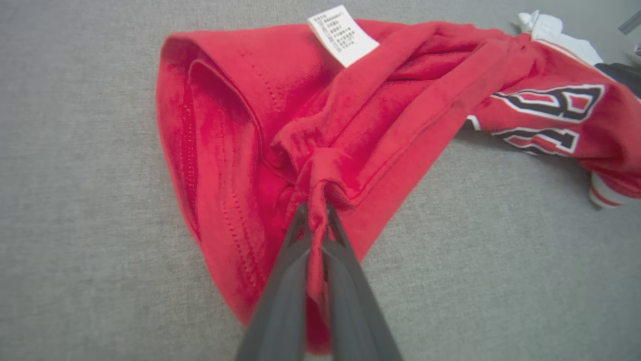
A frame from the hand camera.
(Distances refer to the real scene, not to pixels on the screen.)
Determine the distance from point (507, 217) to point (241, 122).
roughly 0.162m

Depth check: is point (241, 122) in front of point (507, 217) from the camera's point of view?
yes

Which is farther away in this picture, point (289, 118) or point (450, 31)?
point (450, 31)

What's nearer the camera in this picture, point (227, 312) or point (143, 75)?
point (227, 312)

